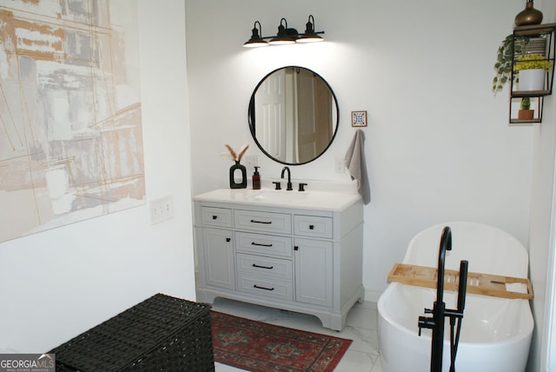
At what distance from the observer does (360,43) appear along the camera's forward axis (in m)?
3.46

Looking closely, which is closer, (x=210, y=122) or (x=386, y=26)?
(x=386, y=26)

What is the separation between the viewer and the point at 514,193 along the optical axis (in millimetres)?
3121

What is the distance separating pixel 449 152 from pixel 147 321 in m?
2.50

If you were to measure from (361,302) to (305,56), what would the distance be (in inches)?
81.1

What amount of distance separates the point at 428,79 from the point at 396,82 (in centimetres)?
23

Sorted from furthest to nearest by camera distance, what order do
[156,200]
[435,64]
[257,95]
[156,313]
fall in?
[257,95] > [435,64] > [156,200] > [156,313]

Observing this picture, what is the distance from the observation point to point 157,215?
2.05 metres

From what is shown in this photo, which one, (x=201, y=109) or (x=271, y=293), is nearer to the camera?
(x=271, y=293)

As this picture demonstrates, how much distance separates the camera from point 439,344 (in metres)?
1.35

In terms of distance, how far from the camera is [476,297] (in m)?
2.74

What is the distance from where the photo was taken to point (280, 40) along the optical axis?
11.6 ft

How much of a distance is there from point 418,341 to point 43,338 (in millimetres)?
1424

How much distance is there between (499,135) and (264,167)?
1.86 meters

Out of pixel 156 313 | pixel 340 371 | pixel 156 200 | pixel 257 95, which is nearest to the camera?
pixel 156 313

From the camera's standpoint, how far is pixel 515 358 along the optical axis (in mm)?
1860

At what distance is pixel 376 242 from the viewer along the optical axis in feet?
11.9

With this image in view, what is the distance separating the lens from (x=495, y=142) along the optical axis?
3137 mm

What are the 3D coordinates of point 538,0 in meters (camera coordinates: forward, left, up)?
(2.85, -1.64, 1.17)

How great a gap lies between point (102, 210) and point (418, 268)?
1805mm

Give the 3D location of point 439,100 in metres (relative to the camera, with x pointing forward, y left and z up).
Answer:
(3.27, -1.17, 0.62)

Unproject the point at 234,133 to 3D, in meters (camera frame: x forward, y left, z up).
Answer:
(4.06, 0.39, 0.47)
